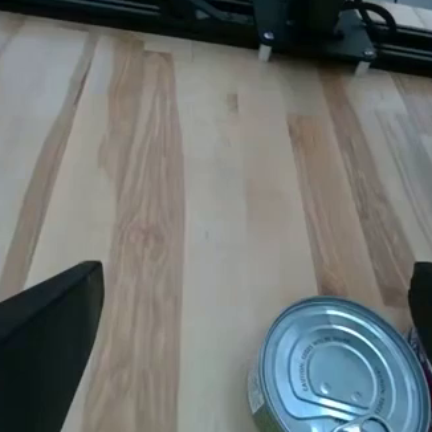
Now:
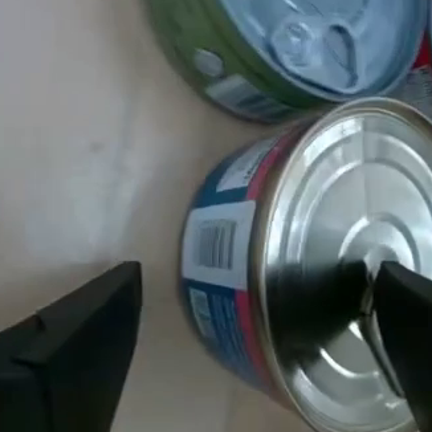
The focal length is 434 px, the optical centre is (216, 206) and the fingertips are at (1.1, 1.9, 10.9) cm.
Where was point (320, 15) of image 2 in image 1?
[356, 416]
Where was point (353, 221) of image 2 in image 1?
out of view
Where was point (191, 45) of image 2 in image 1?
out of view
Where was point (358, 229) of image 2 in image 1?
out of view
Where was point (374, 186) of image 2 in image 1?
out of view
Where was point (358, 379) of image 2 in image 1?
out of view
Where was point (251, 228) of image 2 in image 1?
out of view
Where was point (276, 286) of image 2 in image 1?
out of view
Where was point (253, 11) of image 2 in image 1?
out of view
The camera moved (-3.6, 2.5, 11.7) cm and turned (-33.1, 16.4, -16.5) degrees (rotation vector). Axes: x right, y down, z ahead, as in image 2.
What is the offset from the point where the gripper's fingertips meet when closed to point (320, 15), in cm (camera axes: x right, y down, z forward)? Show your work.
In image 1: (356, 416)
Lens distortion: small
With the camera's turn undone = (356, 416) rotated by (33.1, -16.4, 16.5) degrees = (196, 159)
Parallax in y = 159 - 15 = 144 px
Pixels from centre = 159 - 206 = -47 px
Depth = (focal length × move down - pixels from centre × move ahead) / parallax = (434 × 2.5 - (-47) × 11.7) / 144 = (1085 - (-549.9)) / 144 = 1634.9 / 144 = 11.4 cm
Right of the camera = (x - centre x) × depth / focal length = (320 - 216) × 11.4 / 434 = 2.7 cm
Down from the camera = (y - centre y) × depth / focal length = (15 - 206) × 11.4 / 434 = -5.0 cm
From the fingertips = (right, down, depth) - fingertips = (2.7, -5.0, 11.4) - (1.1, 1.9, 10.9) = (1.6, -6.9, 0.5) cm
Between the fingers? no
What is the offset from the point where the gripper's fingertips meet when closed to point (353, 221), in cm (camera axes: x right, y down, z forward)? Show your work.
In image 1: out of view, so can't triangulate
Depth by eye ≈ 9.7 cm
Right of the camera = (x - centre x) × depth / focal length = (353 - 216) × 9.7 / 434 = 3.1 cm
Down from the camera = (y - centre y) × depth / focal length = (221 - 206) × 9.7 / 434 = 0.3 cm
From the fingertips = (right, down, depth) - fingertips = (3.1, 0.3, 9.7) - (1.1, 1.9, 10.9) = (2.0, -1.6, -1.2) cm
Between the fingers? no
